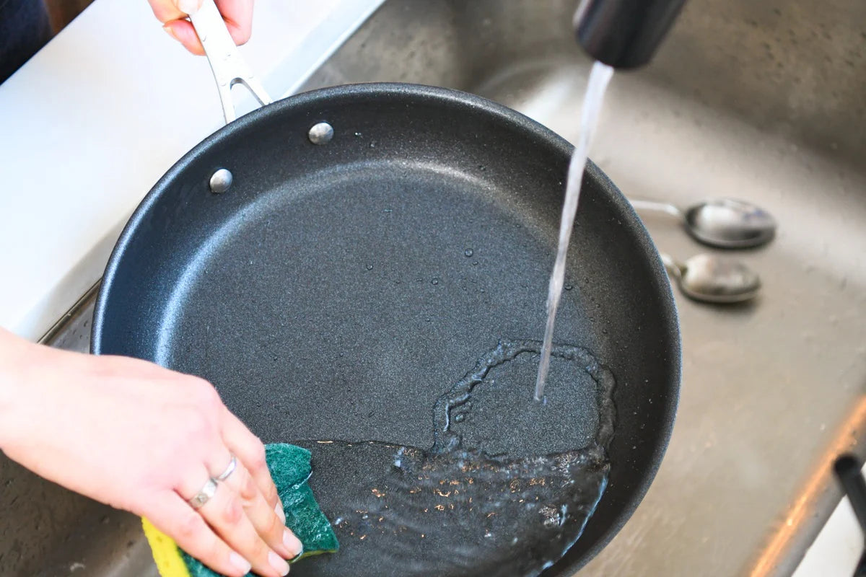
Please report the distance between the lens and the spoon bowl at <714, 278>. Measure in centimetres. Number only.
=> 67.7
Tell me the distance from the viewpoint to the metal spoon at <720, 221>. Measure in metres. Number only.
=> 0.694
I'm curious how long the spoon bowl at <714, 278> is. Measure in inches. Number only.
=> 2.2
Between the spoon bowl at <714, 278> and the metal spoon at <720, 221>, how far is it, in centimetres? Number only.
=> 4.0
